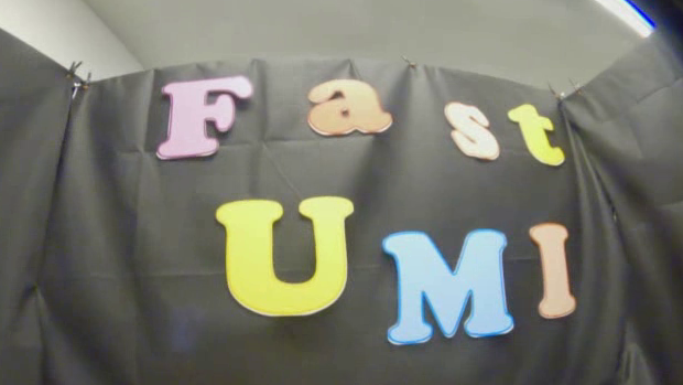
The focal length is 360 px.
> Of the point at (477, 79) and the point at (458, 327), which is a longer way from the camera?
I'd go with the point at (477, 79).
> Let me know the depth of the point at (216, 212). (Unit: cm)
Approximately 85.9 cm.
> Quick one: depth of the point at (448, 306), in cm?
Maybe 81.8 cm.
